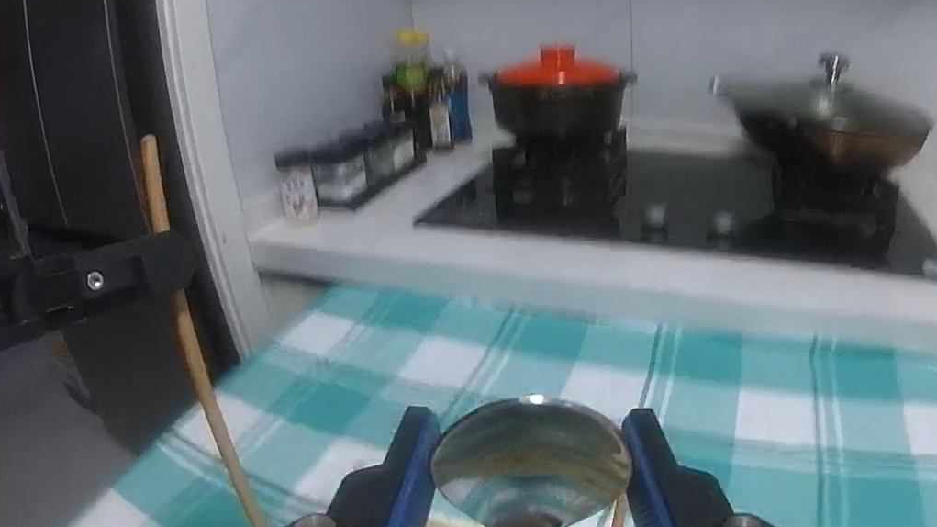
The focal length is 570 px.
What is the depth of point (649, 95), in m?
1.07
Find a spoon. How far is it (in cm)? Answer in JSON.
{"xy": [529, 467], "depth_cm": 10.1}
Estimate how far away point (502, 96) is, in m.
0.84
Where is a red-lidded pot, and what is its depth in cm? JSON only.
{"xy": [560, 94], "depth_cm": 78.0}
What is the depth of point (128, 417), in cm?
123.4
